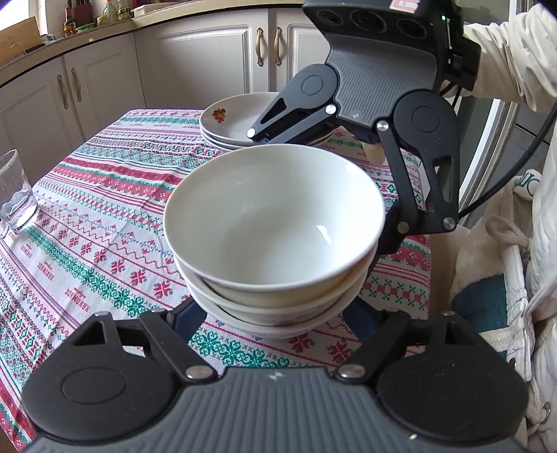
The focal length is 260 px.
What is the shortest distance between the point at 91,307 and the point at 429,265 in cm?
30.1

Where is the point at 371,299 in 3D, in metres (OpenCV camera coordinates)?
(0.073, 0.050, 0.186)

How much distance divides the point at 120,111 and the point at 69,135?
28.0cm

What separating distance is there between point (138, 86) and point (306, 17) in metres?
0.795

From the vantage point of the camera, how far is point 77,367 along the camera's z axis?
48mm

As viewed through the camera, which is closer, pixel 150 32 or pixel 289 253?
pixel 289 253

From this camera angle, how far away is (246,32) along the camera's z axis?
0.682 metres

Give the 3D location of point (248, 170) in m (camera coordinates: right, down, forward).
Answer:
(-0.017, -0.040, 0.159)

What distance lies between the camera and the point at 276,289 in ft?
0.284

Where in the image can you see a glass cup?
(16, 195)

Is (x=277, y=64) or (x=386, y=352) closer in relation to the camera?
(x=386, y=352)

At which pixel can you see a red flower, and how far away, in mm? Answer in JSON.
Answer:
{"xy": [219, 115], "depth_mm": 349}

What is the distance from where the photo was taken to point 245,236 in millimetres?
154

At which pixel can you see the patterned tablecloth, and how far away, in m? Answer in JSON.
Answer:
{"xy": [87, 223], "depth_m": 0.245}

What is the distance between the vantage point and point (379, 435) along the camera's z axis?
3.6 cm

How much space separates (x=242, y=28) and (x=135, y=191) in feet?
2.492

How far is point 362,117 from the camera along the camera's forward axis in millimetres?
146

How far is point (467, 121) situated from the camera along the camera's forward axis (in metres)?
0.651

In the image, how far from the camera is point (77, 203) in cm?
26.9
